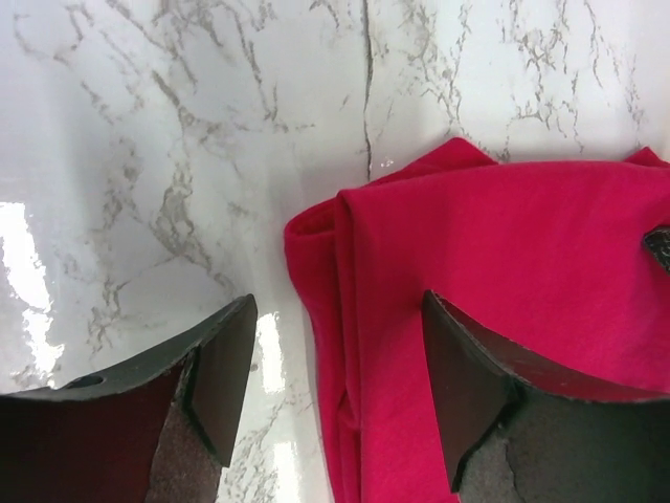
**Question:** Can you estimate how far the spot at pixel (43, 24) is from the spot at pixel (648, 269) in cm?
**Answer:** 29.2

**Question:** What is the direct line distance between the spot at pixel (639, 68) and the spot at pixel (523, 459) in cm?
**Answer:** 23.8

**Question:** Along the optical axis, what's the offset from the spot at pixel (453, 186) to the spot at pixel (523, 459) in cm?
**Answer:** -8.5

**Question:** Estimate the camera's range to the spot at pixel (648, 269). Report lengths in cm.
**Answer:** 23.2

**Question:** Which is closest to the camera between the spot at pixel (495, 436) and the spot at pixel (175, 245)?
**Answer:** spot at pixel (495, 436)

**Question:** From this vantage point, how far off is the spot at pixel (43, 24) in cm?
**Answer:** 10.7

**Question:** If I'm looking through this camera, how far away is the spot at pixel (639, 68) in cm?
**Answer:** 21.6

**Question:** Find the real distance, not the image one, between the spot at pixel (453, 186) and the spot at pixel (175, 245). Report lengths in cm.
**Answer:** 10.1

